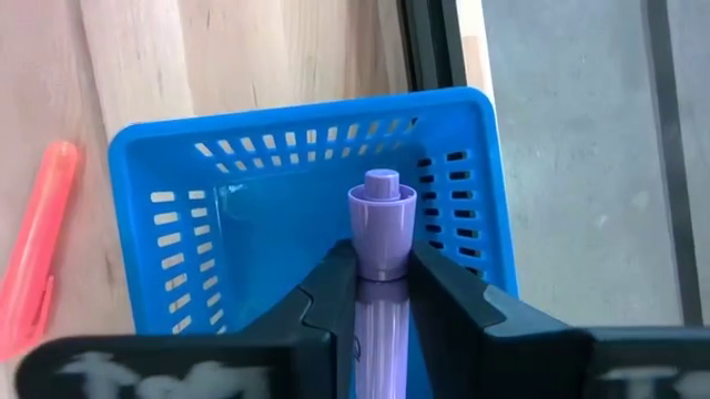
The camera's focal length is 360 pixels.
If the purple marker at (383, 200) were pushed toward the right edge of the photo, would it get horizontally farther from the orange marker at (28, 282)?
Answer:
yes
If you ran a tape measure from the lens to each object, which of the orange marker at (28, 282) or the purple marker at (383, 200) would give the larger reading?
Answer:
the orange marker
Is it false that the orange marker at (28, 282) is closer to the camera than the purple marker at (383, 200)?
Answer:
yes
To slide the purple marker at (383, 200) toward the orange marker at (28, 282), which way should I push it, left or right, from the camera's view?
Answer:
left
